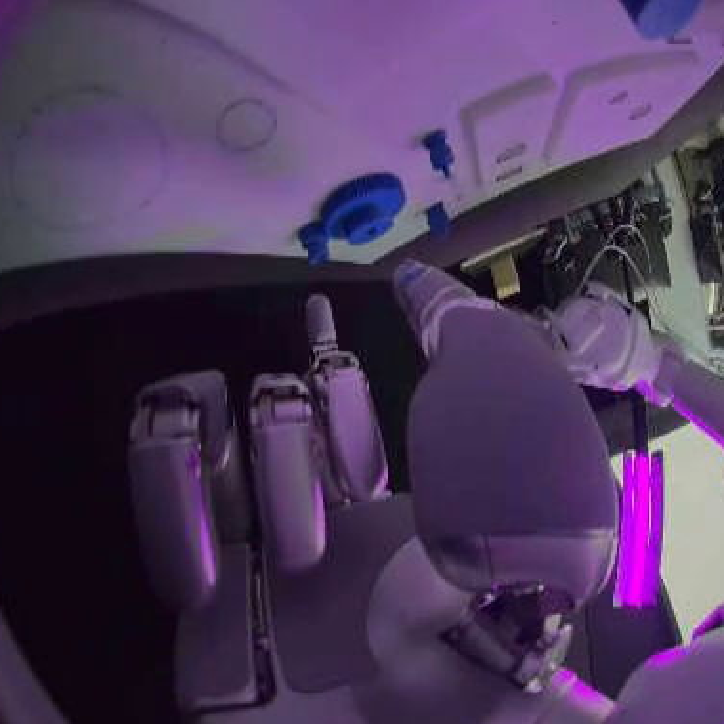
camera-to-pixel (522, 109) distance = 10.0 centimetres.
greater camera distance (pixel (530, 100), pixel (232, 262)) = Pixel (232, 262).
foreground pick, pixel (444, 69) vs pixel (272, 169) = Pixel (444, 69).
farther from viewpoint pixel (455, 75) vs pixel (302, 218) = Pixel (302, 218).
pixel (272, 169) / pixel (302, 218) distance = 5.7 centimetres.
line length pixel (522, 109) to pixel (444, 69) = 6.6 centimetres.
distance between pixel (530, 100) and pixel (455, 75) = 5.6 centimetres.
